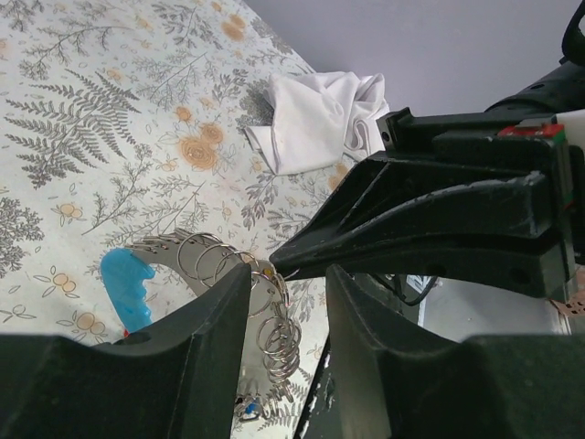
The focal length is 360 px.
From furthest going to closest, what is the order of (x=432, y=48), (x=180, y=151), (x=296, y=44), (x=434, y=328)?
(x=296, y=44) > (x=432, y=48) > (x=434, y=328) > (x=180, y=151)

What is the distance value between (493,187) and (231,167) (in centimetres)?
33.4

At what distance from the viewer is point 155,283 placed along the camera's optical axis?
30.1 cm

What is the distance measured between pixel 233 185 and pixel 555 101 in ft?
1.022

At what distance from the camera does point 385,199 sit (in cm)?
18.0

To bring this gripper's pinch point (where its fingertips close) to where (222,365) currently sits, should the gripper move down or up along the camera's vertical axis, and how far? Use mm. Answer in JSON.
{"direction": "down", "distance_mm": 18}

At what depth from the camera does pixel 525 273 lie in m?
0.130

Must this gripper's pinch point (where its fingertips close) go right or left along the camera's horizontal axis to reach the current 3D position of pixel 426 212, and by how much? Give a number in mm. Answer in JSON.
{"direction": "right", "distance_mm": 57}

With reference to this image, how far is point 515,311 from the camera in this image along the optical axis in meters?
0.674

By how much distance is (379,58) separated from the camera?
67.3cm

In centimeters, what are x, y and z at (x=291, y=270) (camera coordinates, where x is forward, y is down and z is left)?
(17.8, 2.3, 0.2)

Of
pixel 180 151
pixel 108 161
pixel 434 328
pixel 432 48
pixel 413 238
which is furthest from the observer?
pixel 432 48

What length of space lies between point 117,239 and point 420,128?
253mm

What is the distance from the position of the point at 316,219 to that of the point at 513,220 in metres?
0.096

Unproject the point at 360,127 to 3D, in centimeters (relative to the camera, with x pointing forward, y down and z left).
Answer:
(57.3, -15.6, -10.6)

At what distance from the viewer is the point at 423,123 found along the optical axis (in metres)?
0.172

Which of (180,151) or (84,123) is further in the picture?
(180,151)

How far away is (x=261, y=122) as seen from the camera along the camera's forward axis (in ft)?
1.625

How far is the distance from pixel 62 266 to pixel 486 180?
28.4 cm

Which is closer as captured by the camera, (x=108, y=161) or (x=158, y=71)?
(x=108, y=161)

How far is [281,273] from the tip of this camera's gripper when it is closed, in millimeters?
32

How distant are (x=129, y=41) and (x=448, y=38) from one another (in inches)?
20.48

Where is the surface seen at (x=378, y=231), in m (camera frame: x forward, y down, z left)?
(0.156, 0.003, -0.037)

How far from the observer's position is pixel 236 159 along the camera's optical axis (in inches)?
16.93

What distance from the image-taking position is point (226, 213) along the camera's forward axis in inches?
15.02

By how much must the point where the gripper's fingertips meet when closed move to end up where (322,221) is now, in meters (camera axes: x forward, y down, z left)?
(0.044, -0.020, -0.019)
